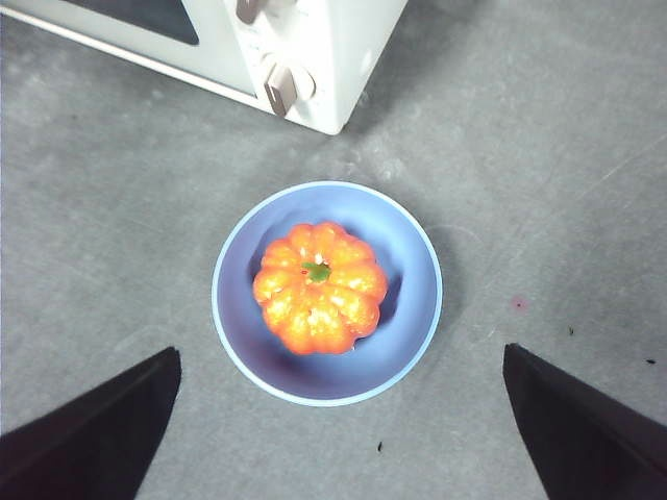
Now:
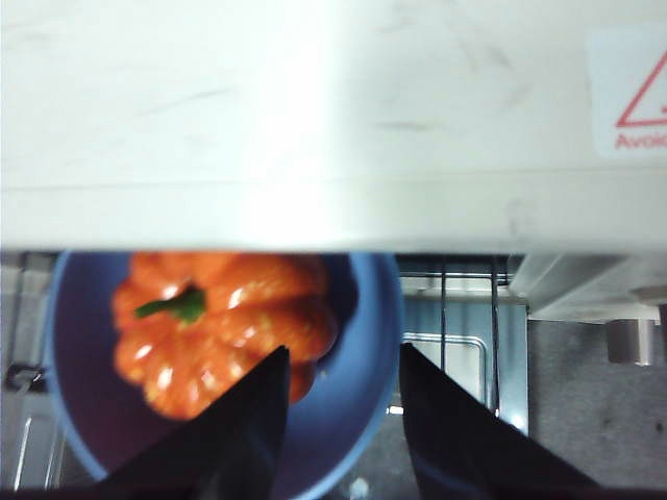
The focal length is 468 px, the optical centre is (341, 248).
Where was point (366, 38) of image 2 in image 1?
out of view
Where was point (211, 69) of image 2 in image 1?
out of view
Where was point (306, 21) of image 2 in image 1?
out of view
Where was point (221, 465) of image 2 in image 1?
on the gripper
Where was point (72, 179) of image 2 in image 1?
out of view
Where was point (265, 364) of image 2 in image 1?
on the gripper
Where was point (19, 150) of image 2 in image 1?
out of view
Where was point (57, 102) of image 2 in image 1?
out of view
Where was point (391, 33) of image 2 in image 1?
out of view
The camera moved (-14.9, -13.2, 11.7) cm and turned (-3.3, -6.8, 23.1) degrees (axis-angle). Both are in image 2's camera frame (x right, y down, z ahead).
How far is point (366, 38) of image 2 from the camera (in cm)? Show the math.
Same point in image 1: out of view, so can't triangulate
Depth by eye ≈ 7.9 cm
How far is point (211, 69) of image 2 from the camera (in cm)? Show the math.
Same point in image 1: out of view, so can't triangulate
Depth by eye ≈ 8.7 cm
